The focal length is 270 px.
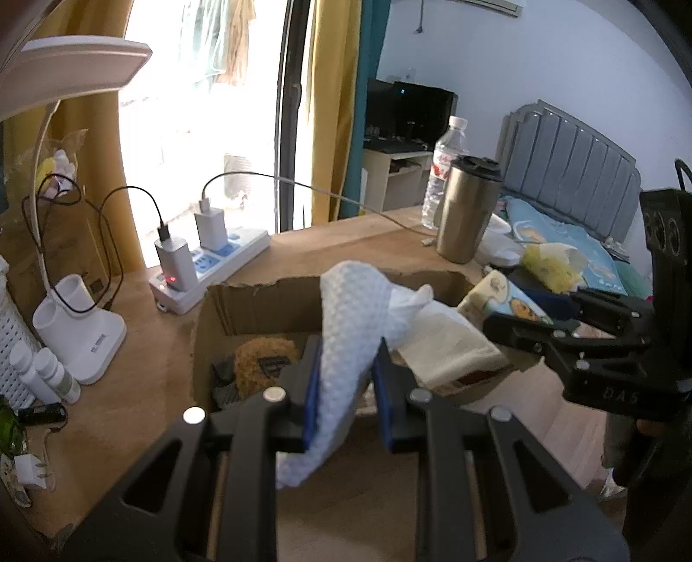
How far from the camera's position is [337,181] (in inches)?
40.56

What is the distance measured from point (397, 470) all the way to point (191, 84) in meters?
1.757

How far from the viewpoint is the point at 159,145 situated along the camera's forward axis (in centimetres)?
120.2

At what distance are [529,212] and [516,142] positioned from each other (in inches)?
24.97

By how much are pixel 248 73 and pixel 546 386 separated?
5.654 feet

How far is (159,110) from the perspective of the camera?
1035 millimetres

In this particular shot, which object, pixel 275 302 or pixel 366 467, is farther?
pixel 275 302

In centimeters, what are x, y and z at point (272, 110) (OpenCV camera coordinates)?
(-33.8, -79.5, 102.9)

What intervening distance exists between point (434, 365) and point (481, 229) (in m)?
0.284

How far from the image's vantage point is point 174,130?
3.858ft

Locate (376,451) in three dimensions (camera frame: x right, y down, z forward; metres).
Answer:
(0.026, 0.141, 0.183)

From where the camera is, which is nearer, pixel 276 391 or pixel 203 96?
pixel 276 391

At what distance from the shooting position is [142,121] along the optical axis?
1027mm

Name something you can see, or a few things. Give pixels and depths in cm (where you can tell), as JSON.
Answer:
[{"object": "open cardboard box", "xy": [260, 303], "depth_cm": 23.8}, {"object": "brown plush", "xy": [255, 357], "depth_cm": 16.1}, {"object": "folded white towel", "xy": [446, 346], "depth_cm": 18.9}, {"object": "white desk lamp", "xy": [74, 329]}, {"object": "white waffle-textured cloth", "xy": [350, 311], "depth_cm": 10.5}]

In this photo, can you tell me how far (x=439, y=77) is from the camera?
148.5 cm

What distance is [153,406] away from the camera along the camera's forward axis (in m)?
0.179

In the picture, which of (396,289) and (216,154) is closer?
(396,289)

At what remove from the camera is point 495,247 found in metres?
0.405
